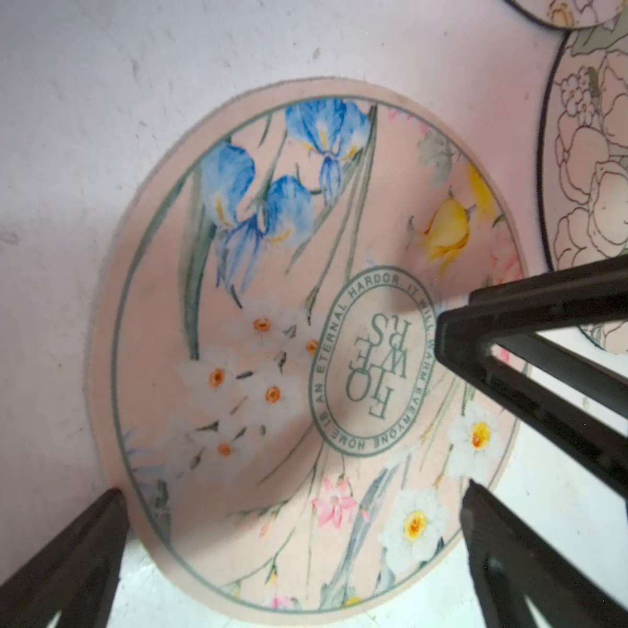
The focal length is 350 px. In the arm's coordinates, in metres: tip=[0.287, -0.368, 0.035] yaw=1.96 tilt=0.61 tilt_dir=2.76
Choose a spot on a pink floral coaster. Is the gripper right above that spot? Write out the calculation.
Pink floral coaster: at (294, 441)
Going straight down, the gripper lands at: (262, 472)
Offset right in the picture ≈ 0.011 m
Offset up in the picture ≈ 0.008 m
Picture right, in the arm's axes = (cos(yaw), sin(yaw)) = (cos(1.96), sin(1.96)) = (-0.379, 0.925)
Picture up, in the arm's axes = (-sin(yaw), cos(yaw)) = (-0.925, -0.379)
Move = offset right * picture right + offset up * picture up = 0.011 * (-0.379, 0.925) + 0.008 * (-0.925, -0.379) = (-0.012, 0.007) m
Target = tip + move = (0.287, -0.368) + (-0.012, 0.007) = (0.275, -0.361) m
Distance to move = sqrt((-0.012)^2 + 0.007^2) = 0.014 m
Lined up (within 0.02 m)? 0.014 < 0.02, so yes
